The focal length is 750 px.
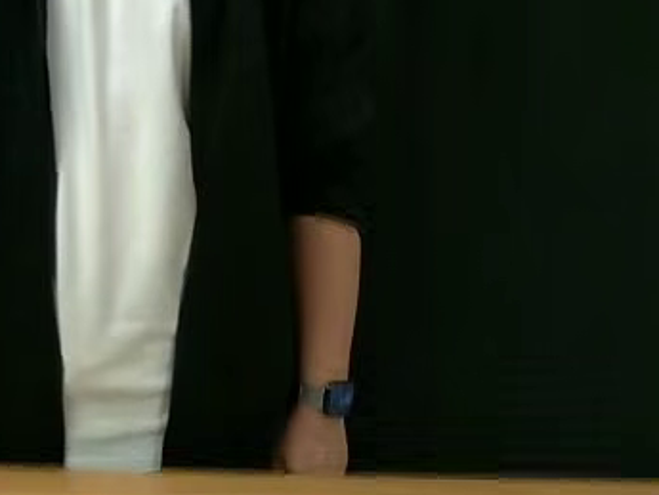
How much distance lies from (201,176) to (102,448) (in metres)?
0.276

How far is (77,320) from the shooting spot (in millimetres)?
656

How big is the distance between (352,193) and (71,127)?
0.884ft

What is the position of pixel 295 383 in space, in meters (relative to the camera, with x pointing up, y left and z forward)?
(-0.136, 0.035, 0.736)

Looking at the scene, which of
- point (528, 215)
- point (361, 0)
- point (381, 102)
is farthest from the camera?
point (528, 215)

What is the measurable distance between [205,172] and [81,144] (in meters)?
0.110

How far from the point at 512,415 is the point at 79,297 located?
56.0 cm

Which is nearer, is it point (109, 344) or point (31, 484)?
point (31, 484)

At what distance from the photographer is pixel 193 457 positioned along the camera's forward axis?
2.292 feet

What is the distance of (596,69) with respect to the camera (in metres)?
0.893

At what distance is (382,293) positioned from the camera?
875 mm

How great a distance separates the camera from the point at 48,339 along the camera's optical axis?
66.0 cm

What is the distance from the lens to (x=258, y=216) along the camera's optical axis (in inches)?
26.94

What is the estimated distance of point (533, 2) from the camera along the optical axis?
86.9 cm

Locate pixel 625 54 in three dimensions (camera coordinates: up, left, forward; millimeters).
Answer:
(213, -328, 897)

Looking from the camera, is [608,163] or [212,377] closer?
[212,377]

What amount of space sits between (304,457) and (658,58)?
60.1 cm

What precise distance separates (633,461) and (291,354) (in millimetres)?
545

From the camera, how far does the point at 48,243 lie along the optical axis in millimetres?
645

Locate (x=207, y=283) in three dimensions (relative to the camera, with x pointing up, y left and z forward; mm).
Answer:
(-34, 113, 678)

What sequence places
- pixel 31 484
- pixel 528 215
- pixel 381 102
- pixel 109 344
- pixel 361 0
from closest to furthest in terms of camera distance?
pixel 31 484
pixel 109 344
pixel 361 0
pixel 381 102
pixel 528 215

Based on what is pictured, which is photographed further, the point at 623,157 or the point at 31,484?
the point at 623,157

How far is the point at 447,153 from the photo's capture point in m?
0.870
